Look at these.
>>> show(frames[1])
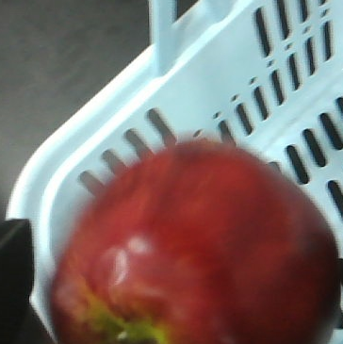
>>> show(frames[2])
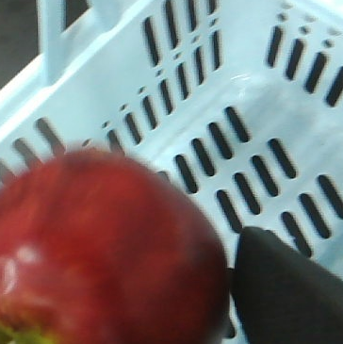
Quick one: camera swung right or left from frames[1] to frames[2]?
Right.
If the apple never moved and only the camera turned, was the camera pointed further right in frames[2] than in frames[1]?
Yes.
